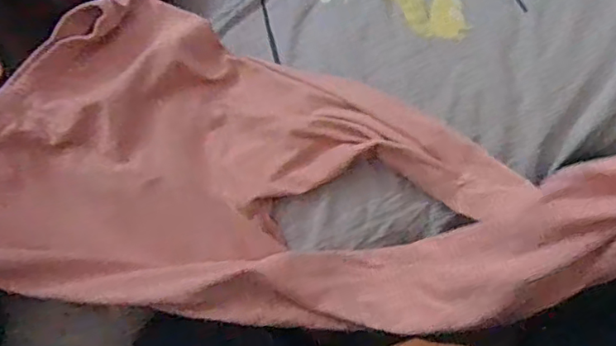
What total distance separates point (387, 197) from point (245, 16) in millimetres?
282

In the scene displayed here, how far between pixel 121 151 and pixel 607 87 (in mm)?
511

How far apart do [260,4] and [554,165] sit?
0.39 m

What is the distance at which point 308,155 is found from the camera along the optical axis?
1.852 feet

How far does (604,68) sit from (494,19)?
134mm

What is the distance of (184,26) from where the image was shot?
1.932 feet

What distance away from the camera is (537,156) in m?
0.54

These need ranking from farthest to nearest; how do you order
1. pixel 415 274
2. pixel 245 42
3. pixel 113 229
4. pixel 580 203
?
1. pixel 245 42
2. pixel 113 229
3. pixel 415 274
4. pixel 580 203

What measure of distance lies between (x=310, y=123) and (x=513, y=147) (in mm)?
214

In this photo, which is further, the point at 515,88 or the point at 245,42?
the point at 245,42

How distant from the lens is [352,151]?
0.56 metres

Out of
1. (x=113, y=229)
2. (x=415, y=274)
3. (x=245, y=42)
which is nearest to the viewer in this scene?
(x=415, y=274)

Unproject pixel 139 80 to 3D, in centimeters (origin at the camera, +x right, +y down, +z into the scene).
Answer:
(-16.1, -9.3, 57.5)

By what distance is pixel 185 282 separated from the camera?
21.05 inches

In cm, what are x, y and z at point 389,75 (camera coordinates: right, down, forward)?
(9.1, -10.8, 59.2)

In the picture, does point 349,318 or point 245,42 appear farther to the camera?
point 245,42

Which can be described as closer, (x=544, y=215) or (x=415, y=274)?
(x=544, y=215)

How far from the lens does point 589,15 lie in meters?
0.58

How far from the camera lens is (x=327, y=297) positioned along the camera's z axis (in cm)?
54.6

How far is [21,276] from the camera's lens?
0.52 meters

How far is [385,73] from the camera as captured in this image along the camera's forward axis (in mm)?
593

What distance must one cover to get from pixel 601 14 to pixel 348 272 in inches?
16.01

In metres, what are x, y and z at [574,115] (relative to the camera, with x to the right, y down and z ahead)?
(0.287, -0.062, 0.546)
